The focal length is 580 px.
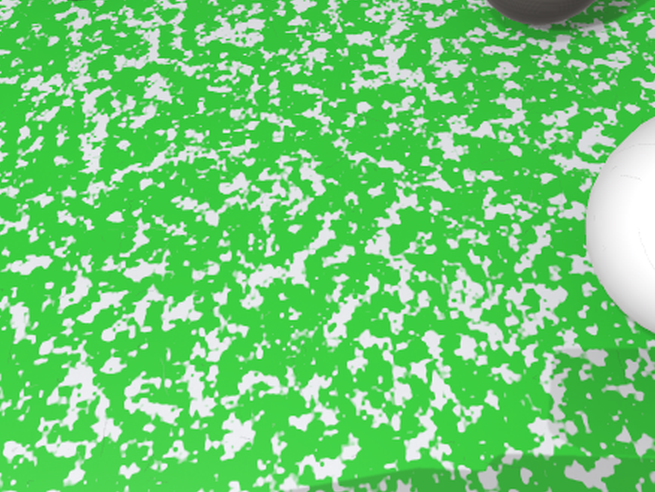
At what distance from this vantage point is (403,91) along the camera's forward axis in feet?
0.741

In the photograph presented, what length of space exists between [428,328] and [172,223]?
0.312 feet

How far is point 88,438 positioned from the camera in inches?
6.83

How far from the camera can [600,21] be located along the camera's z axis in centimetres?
23.3

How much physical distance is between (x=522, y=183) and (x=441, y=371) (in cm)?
7.4

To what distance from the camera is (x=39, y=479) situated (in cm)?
16.9

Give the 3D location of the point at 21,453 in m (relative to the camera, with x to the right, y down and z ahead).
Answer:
(-0.087, 0.060, 0.174)

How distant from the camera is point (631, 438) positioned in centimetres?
15.5

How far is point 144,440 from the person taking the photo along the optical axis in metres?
0.171

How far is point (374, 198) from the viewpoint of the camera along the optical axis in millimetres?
203

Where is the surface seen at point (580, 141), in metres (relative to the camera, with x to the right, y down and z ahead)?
(0.092, -0.038, 0.206)

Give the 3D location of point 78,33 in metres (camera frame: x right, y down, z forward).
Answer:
(-0.105, -0.090, 0.260)

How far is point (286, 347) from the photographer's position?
0.180 metres

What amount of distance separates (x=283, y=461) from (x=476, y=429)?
55mm

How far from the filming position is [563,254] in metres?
0.184
